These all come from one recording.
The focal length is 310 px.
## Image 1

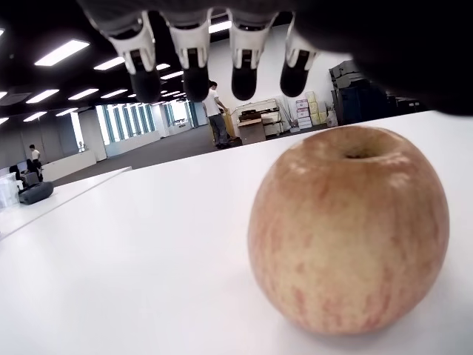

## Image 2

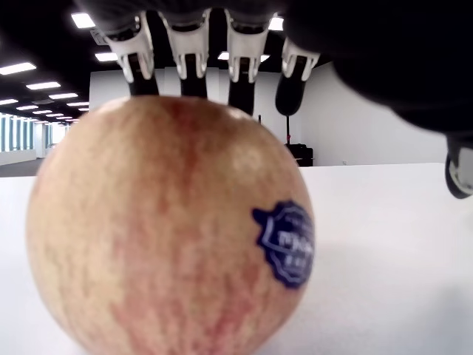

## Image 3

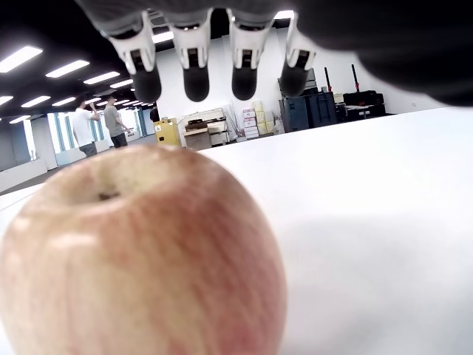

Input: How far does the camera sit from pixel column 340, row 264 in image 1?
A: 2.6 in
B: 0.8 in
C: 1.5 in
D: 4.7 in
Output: A
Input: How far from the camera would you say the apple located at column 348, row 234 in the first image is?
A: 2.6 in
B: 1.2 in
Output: A
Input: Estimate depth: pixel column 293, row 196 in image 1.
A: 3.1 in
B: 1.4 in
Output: A
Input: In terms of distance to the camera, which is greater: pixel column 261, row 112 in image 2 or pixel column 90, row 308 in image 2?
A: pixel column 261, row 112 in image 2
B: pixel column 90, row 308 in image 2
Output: A
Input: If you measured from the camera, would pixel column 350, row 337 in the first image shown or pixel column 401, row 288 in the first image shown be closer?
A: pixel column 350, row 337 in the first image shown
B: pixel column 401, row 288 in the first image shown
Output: B
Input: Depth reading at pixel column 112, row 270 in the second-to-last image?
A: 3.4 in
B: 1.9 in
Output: B
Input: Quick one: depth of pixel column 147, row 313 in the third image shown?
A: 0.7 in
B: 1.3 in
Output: B
